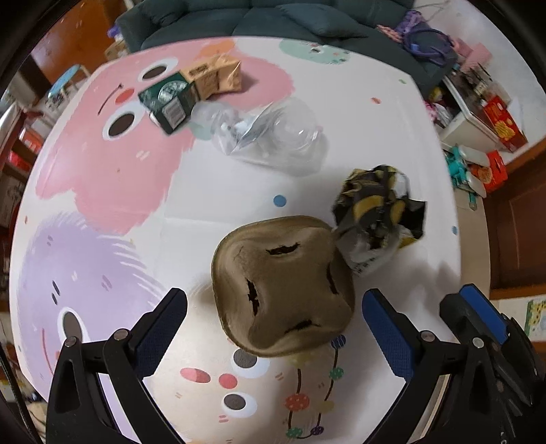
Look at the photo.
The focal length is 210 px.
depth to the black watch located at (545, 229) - Not visible
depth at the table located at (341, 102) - 8 in
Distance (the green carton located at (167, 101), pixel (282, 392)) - 11 in
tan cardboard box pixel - (213, 77)
